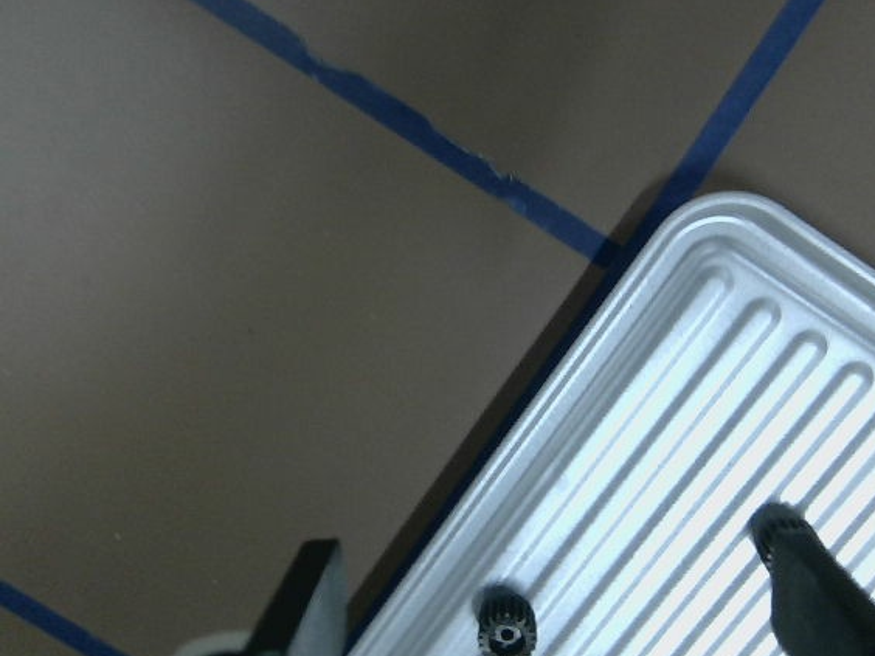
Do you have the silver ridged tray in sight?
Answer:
yes
